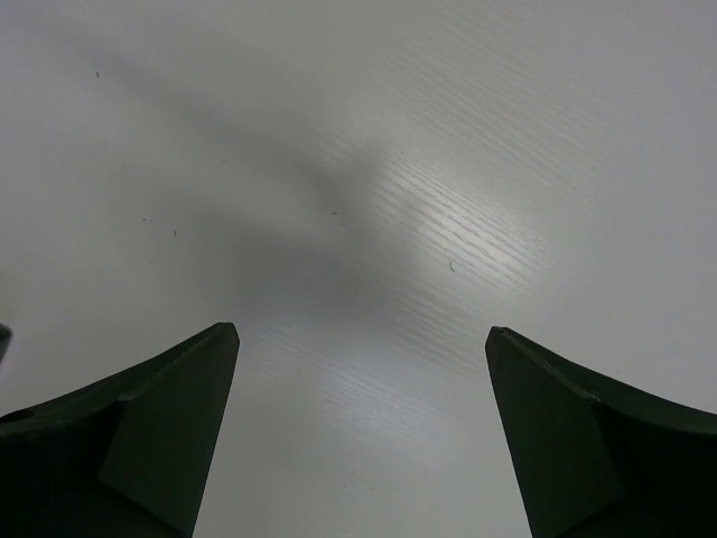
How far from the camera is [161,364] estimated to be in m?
0.11

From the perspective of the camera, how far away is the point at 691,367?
0.895ft

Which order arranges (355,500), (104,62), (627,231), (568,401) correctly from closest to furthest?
(568,401), (104,62), (627,231), (355,500)

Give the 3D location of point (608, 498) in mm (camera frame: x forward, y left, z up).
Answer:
(75, -42, -39)

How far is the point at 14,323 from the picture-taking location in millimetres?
258

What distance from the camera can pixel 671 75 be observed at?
23.6 cm

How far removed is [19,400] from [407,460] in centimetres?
24.4

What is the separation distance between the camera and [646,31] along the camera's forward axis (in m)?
0.23

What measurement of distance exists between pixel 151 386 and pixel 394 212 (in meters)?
0.18

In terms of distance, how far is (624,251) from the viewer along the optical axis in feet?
0.84

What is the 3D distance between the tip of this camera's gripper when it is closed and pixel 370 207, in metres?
0.12

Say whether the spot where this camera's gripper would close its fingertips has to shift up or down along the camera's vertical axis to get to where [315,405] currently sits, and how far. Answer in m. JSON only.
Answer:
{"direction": "down", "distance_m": 0.059}

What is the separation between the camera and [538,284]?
0.851ft

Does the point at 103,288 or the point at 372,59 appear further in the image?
the point at 103,288

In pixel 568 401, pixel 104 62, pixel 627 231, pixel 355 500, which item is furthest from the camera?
pixel 355 500

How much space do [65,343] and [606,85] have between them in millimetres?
343

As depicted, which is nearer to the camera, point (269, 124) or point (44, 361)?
point (269, 124)

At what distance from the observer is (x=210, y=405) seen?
0.12 m

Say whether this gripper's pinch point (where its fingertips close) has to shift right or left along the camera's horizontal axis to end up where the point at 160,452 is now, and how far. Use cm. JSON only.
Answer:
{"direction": "left", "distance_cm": 4.2}

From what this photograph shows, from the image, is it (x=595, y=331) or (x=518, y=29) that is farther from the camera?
(x=595, y=331)

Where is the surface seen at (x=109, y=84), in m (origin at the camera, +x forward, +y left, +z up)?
(0.232, 0.137, 0.101)

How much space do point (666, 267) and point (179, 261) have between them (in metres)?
0.28

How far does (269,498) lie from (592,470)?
25.6 centimetres

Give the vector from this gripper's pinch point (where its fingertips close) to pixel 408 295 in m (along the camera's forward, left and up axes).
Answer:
(0.110, -0.027, 0.009)

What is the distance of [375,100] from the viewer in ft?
0.78

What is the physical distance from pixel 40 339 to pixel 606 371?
13.58 inches

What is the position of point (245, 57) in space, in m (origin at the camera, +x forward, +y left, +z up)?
(0.230, 0.064, 0.114)
